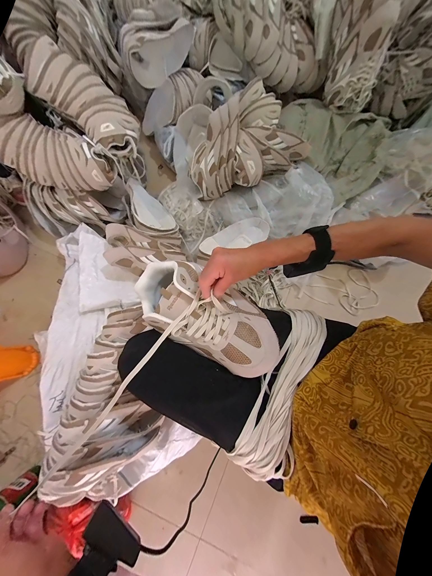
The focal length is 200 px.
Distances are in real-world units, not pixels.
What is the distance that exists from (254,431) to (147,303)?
284 millimetres

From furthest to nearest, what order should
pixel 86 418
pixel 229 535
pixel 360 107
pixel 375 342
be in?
1. pixel 360 107
2. pixel 229 535
3. pixel 86 418
4. pixel 375 342

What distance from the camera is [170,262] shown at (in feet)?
1.21

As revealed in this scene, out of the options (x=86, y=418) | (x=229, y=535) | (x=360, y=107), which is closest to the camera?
(x=86, y=418)

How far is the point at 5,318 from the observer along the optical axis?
2.413 ft

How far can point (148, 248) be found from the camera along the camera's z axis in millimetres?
600

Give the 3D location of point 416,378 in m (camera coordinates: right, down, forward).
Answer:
(0.211, 0.095, 0.206)

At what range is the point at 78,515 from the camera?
494mm

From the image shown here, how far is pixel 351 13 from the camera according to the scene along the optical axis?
60.1 cm

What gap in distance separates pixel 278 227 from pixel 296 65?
0.64 m

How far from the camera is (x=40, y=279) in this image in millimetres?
849

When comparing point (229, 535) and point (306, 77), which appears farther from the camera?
point (306, 77)

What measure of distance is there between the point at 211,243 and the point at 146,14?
0.73 m

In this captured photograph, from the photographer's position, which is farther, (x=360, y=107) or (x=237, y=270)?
(x=360, y=107)

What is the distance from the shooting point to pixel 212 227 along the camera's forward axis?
773mm

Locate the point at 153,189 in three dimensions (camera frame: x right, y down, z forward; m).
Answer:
(-0.272, -0.432, 0.859)

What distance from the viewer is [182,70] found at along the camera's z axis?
2.392 feet

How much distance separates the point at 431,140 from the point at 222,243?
74.4 centimetres

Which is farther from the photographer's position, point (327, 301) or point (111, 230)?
point (327, 301)

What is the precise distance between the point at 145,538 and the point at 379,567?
63.2 cm

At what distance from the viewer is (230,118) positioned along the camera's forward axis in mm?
607

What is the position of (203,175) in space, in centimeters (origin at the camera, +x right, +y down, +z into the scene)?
(-4.4, -39.1, 68.4)

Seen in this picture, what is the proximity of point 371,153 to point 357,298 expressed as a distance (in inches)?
20.29
